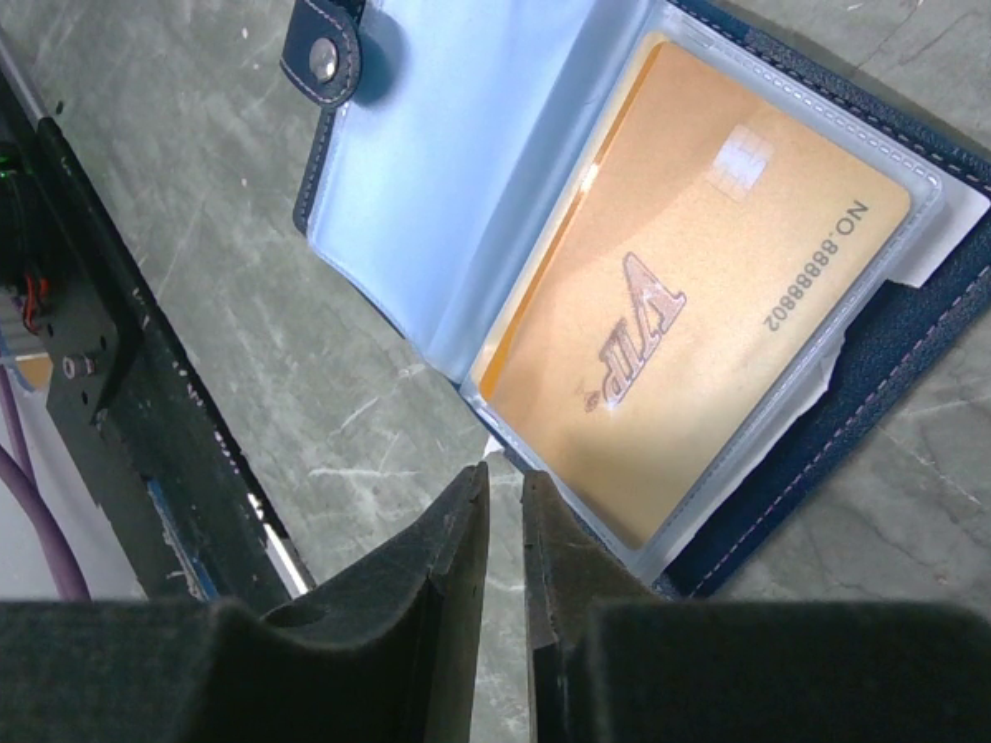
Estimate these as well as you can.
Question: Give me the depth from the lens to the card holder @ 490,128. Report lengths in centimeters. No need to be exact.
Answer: 15 cm

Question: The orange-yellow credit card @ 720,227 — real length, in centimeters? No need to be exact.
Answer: 8 cm

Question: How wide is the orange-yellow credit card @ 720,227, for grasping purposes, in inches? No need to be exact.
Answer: 2 in

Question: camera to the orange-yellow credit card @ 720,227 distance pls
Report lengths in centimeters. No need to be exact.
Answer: 13 cm

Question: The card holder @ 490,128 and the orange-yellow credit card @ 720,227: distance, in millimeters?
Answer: 57 mm

